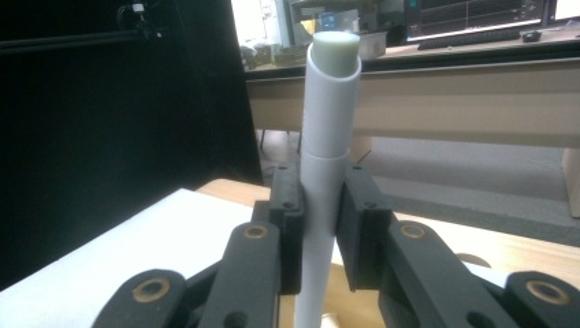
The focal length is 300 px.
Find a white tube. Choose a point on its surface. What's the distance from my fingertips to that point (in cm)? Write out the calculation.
Where the fingertips would meet: at (313, 181), depth: about 11.2 cm
White tube: at (320, 104), depth: about 7.2 cm
Forward = object depth - fingertip depth = 7.2 - 11.2 = -4.0 cm
Right of the fingertips: about -0.1 cm
Down from the fingertips: about -2.1 cm
Straight-line distance = sqrt(forward^2 + right^2 + down^2) = sqrt((-4.0)^2 + (-0.1)^2 + (-2.1)^2) = 4.5 cm
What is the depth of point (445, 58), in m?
1.056
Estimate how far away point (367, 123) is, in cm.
170.9
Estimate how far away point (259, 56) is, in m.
1.976
